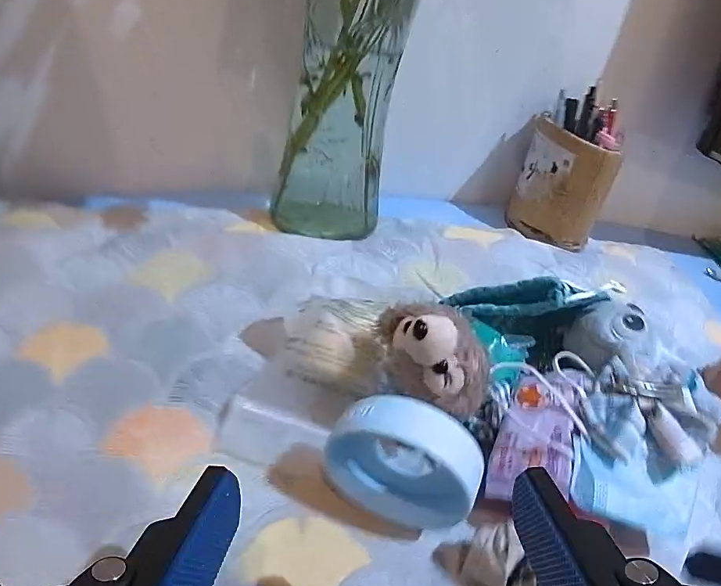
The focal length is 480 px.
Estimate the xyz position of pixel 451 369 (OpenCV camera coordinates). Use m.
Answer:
(0.038, 0.031, 0.195)

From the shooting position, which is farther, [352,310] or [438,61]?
[438,61]

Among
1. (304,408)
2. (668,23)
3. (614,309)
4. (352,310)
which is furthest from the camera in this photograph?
(668,23)

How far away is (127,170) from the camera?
0.397 metres

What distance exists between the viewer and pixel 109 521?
0.177 metres

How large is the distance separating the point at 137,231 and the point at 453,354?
274 millimetres

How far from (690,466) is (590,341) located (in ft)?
0.336

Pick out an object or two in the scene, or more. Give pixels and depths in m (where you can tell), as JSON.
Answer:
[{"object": "scallop-patterned cloth", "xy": [65, 374], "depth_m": 0.233}, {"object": "glass vase", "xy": [335, 170]}, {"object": "woven pen holder", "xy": [565, 190], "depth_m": 0.426}]

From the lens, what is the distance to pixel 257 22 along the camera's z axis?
34.6 centimetres

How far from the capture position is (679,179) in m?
0.559

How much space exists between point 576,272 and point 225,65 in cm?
36.1

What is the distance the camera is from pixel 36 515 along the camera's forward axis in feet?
0.549

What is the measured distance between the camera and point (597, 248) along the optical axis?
19.01 inches

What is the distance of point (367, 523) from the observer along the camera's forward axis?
0.205m

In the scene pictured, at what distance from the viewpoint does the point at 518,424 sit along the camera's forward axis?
220 mm

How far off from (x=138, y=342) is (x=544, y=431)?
23.0cm

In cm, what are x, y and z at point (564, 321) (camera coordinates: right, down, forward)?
(13.6, 1.7, 30.1)

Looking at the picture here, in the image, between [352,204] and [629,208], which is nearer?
[352,204]
